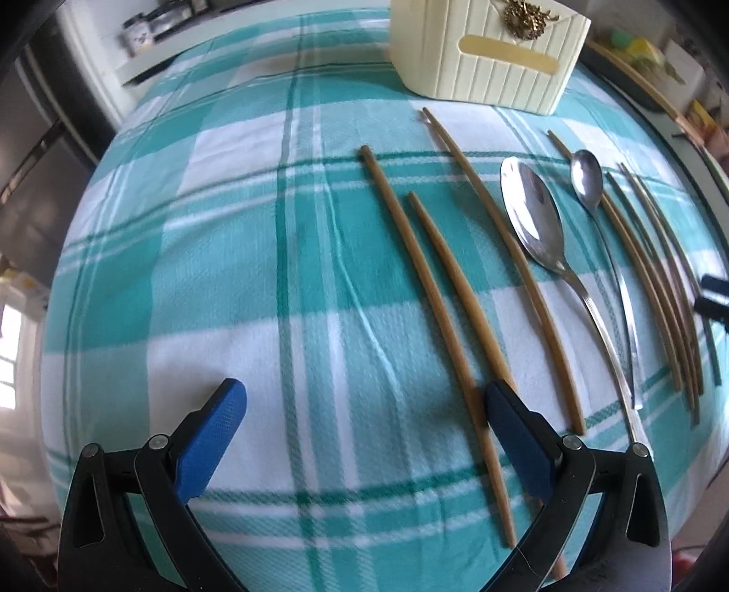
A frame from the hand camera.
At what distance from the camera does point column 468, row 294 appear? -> About 12.3 cm.
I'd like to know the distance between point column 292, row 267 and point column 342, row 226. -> Looks like 3.3 cm.
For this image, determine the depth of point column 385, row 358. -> Around 11.6 cm.
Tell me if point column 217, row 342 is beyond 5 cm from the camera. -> yep
